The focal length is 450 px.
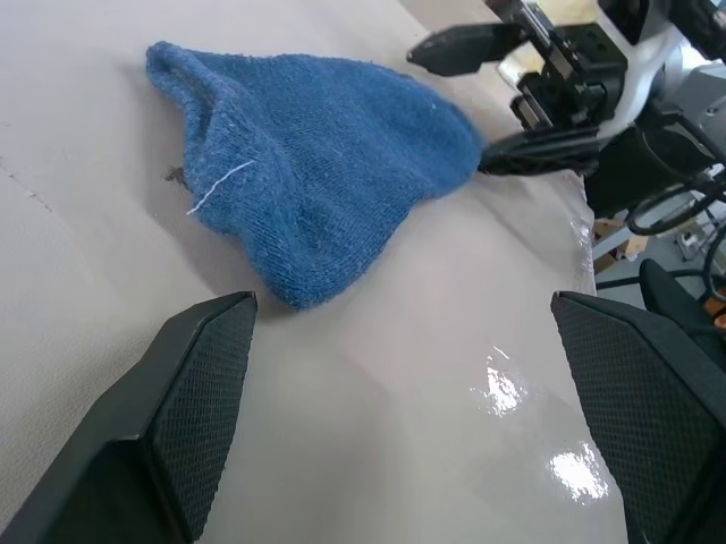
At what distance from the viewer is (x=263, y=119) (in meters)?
0.137

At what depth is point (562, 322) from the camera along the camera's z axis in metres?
0.099

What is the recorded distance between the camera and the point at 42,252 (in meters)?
0.090

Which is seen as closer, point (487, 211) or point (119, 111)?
point (119, 111)

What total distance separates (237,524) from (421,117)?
0.550 feet

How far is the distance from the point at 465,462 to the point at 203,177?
0.102 m

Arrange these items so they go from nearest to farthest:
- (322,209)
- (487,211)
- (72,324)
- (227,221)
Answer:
1. (72,324)
2. (227,221)
3. (322,209)
4. (487,211)

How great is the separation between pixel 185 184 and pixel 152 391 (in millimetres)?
72

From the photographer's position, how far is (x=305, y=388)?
0.106 m

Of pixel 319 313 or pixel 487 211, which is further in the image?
pixel 487 211

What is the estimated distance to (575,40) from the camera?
0.747 feet

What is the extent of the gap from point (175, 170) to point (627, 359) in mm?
113

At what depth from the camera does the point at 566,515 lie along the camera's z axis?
13.5 centimetres

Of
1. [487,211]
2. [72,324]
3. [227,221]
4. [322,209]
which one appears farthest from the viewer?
[487,211]

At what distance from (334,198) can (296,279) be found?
3.9 centimetres

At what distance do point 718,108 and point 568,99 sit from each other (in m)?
0.093

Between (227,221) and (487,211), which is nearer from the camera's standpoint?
(227,221)

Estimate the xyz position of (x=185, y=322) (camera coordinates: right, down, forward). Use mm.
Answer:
(-31, 8, 78)

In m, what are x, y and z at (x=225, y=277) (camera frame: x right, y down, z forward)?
(-0.034, 0.000, 0.109)

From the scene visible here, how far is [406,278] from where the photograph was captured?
15.0cm

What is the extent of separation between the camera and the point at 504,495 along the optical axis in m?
0.125

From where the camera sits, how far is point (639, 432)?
0.071 meters

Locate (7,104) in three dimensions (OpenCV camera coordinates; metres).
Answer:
(-0.083, -0.040, 0.102)
